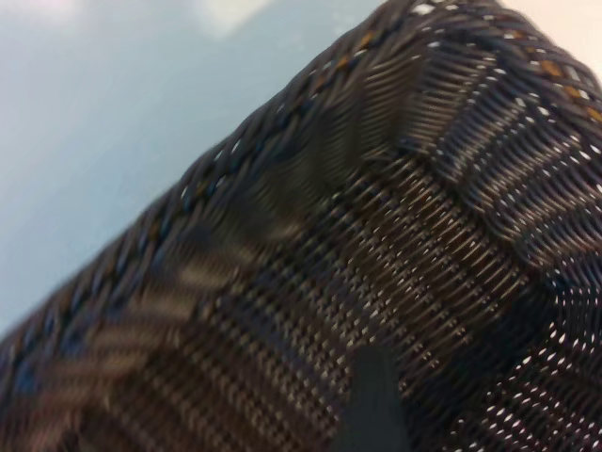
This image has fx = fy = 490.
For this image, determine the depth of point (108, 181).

25.0 cm

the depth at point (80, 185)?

25.0 cm

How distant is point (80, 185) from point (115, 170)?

1.9 cm

